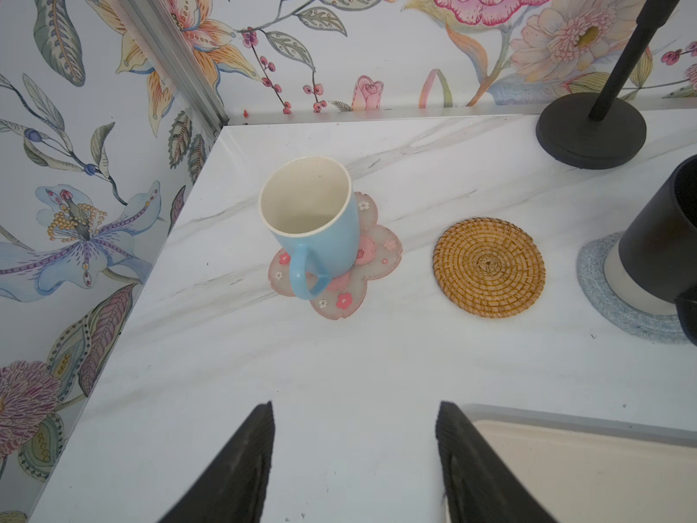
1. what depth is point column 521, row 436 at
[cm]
23.3
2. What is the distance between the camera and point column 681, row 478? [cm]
20.6
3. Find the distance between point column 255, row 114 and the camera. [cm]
52.4
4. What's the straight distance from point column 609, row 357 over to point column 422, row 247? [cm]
18.6
